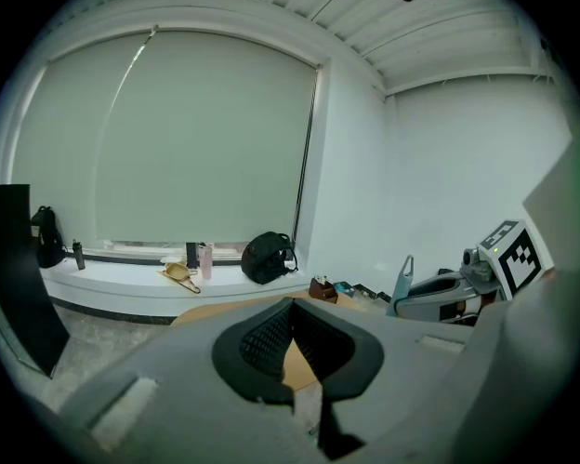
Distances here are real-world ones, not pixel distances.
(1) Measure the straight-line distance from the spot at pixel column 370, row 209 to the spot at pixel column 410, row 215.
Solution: 466 millimeters.
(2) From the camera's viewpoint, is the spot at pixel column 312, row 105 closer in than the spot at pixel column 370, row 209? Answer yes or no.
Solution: Yes.
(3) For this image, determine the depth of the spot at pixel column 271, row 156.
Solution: 1056 millimeters.
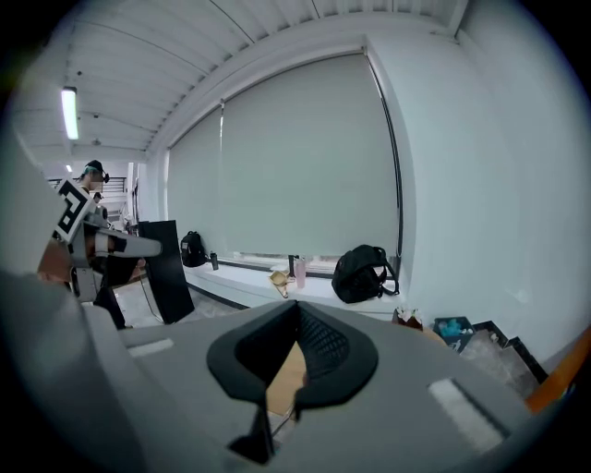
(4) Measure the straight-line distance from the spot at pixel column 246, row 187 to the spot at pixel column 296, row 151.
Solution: 606 millimeters.
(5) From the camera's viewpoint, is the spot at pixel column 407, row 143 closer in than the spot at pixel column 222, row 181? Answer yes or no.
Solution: Yes.
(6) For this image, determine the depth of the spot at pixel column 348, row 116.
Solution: 873 millimeters.
